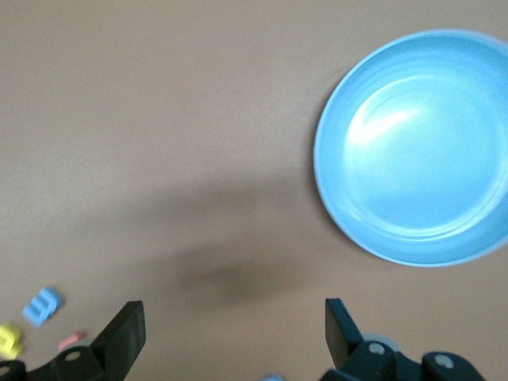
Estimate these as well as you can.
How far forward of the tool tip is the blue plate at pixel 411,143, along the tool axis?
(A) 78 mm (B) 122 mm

B

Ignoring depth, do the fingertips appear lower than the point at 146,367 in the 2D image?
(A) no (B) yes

A

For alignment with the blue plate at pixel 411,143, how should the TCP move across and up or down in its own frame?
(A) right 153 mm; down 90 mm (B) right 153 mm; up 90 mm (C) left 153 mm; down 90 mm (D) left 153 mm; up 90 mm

B

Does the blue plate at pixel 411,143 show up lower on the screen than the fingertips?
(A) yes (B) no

B

